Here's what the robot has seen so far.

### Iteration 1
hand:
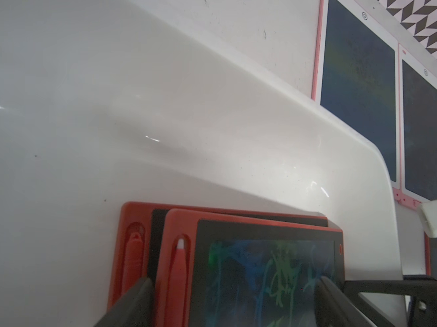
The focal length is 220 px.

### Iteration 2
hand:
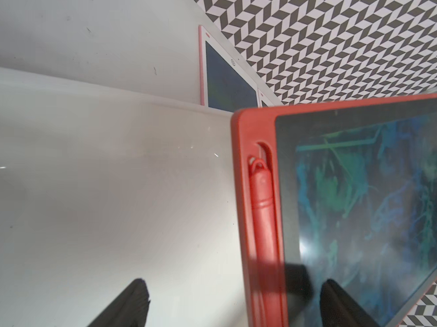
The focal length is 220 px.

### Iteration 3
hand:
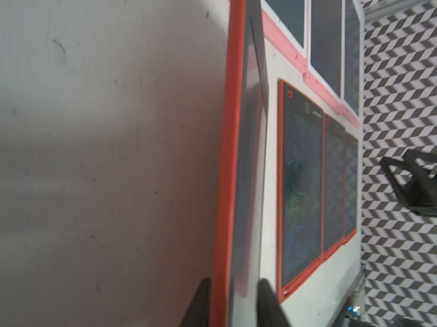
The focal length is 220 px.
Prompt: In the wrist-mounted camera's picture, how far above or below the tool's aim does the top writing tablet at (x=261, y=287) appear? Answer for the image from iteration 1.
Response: down 3.1 cm

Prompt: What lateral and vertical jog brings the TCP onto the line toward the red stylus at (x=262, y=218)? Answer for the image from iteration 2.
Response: right 1.7 cm and up 3.7 cm

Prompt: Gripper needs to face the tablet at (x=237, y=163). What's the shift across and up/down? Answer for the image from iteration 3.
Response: right 0.8 cm and up 5.5 cm

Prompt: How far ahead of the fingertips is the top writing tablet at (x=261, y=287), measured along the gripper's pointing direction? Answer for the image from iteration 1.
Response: about 2.2 cm

